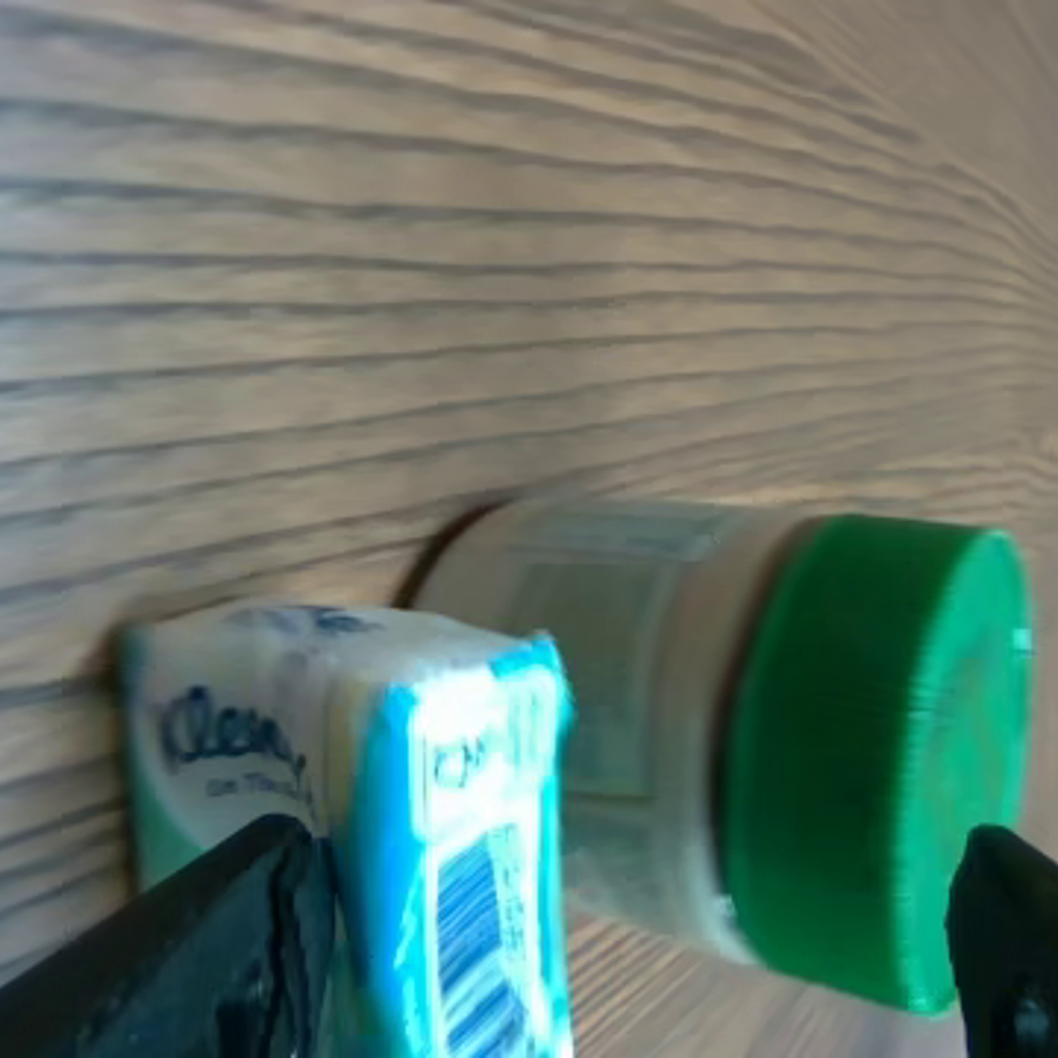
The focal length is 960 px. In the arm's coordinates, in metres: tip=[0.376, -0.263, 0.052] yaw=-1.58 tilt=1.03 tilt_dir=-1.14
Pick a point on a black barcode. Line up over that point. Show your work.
Black barcode: at (486, 1015)
Spot straight below the gripper: (517, 838)
Gap right in the image ≈ -0.006 m
Gap up in the image ≈ -0.017 m
Image right, in the arm's axes = (cos(yaw), sin(yaw)) = (cos(-1.58), sin(-1.58)) = (-0.009, -1.000)
Image up, in the arm's axes = (-sin(yaw), cos(yaw)) = (1.000, -0.009)
Move = gap right * image right + gap up * image up = -0.006 * (-0.009, -1.000) + (-0.017) * (1.000, -0.009) = (-0.017, 0.006) m
Target = tip + move = (0.376, -0.263) + (-0.017, 0.006) = (0.359, -0.257) m
Distance to move = sqrt((-0.017)^2 + 0.006^2) = 0.018 m
Lined up before moving (within 0.02 m)? 0.018 < 0.02, so yes
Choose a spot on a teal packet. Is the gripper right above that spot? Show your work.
Teal packet: at (368, 721)
Spot straight below the gripper: (517, 838)
Gap right in the image ≈ -0.015 m
Gap up in the image ≈ 0.016 m
Image right, in the arm's axes = (cos(yaw), sin(yaw)) = (cos(-1.58), sin(-1.58)) = (-0.009, -1.000)
Image up, in the arm's axes = (-sin(yaw), cos(yaw)) = (1.000, -0.009)
Move = gap right * image right + gap up * image up = -0.015 * (-0.009, -1.000) + 0.016 * (1.000, -0.009) = (0.016, 0.015) m
Target = tip + move = (0.376, -0.263) + (0.016, 0.015) = (0.392, -0.248) m
Distance to move = sqrt(0.016^2 + 0.015^2) = 0.022 m
Lined up (within 0.02 m)? 0.022 >= 0.02, so no
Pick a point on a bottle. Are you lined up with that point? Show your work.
Bottle: at (797, 645)
Spot straight below the gripper: (517, 838)
Gap right in the image ≈ 0.030 m
Gap up in the image ≈ 0.018 m
Image right, in the arm's axes = (cos(yaw), sin(yaw)) = (cos(-1.58), sin(-1.58)) = (-0.009, -1.000)
Image up, in the arm's axes = (-sin(yaw), cos(yaw)) = (1.000, -0.009)
Move = gap right * image right + gap up * image up = 0.030 * (-0.009, -1.000) + 0.018 * (1.000, -0.009) = (0.018, -0.030) m
Target = tip + move = (0.376, -0.263) + (0.018, -0.030) = (0.394, -0.293) m
Distance to move = sqrt(0.018^2 + (-0.030)^2) = 0.035 m
Lined up (within 0.02 m)? 0.035 >= 0.02, so no
